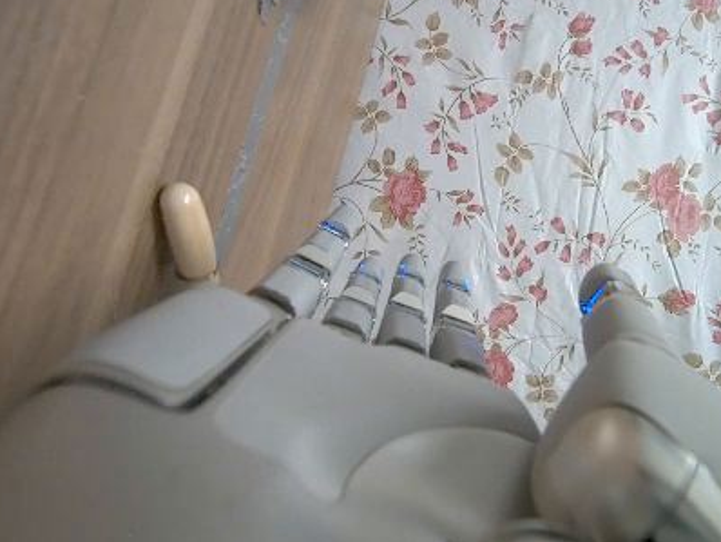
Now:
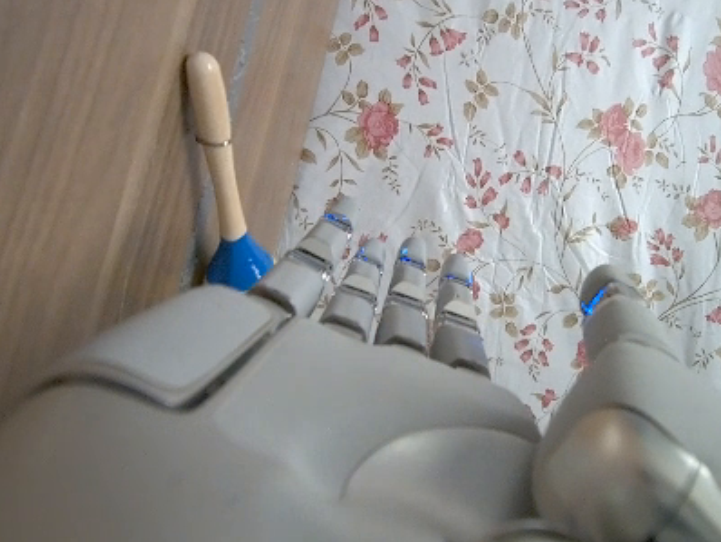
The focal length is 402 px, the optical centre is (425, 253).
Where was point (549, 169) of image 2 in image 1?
[591, 236]
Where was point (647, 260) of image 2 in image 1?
[709, 337]
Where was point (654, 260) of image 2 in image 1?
[717, 337]
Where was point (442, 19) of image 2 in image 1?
[473, 82]
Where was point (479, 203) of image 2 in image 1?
[513, 275]
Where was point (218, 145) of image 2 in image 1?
[201, 279]
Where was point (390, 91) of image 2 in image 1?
[417, 158]
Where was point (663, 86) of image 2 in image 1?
[720, 142]
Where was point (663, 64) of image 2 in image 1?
[719, 119]
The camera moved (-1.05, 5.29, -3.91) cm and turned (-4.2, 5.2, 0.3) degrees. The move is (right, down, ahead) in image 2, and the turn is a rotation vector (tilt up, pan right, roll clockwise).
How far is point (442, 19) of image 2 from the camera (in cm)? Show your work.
In image 1: (473, 82)
Lens distortion: small, but non-square pixels can throw off triangulation
Estimated depth: about 57.5 cm
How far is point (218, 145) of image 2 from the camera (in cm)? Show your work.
In image 1: (201, 279)
Lens distortion: small, but non-square pixels can throw off triangulation
Estimated depth: about 22.1 cm
